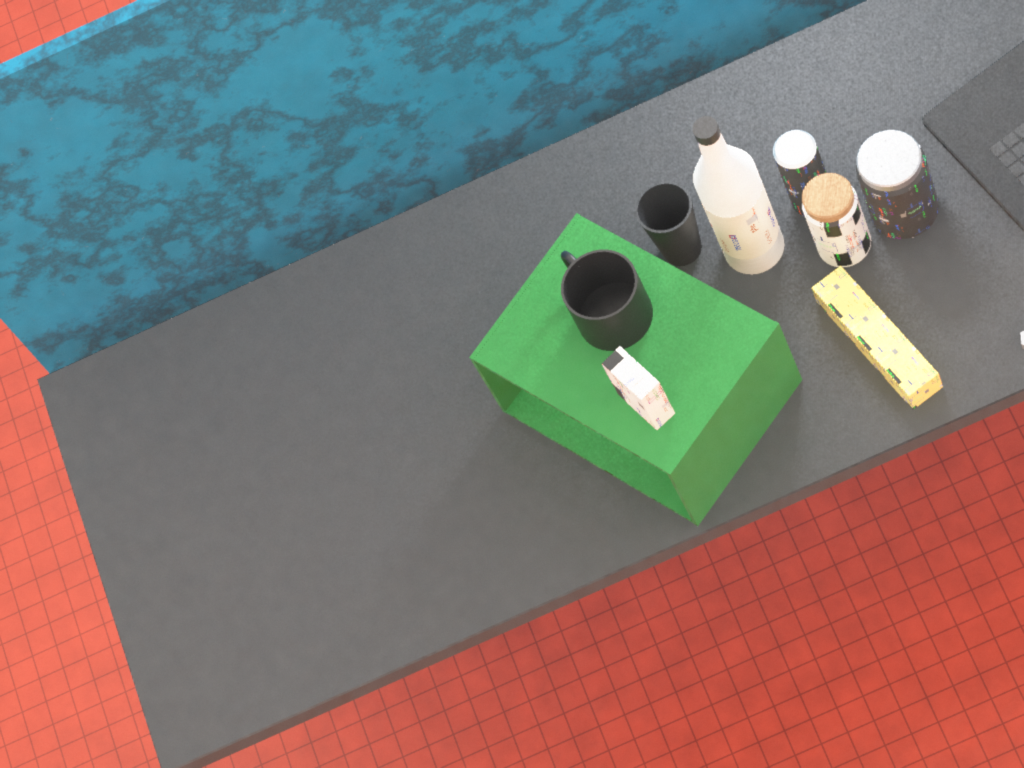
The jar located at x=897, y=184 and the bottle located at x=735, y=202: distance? 0.19 m.
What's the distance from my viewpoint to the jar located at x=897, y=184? 3.80 m.
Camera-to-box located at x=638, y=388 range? 3.65 m.
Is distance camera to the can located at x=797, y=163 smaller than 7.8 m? Yes.
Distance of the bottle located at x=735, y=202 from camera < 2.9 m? No.
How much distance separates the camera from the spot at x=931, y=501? 4.77 m.
